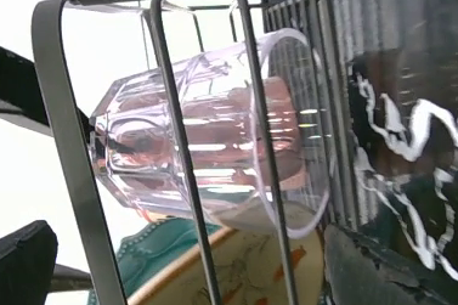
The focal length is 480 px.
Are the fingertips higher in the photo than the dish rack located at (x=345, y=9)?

no

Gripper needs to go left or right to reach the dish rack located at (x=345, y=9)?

right

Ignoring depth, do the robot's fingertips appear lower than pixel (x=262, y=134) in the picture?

yes

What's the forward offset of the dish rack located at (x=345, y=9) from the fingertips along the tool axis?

around 4.8 in

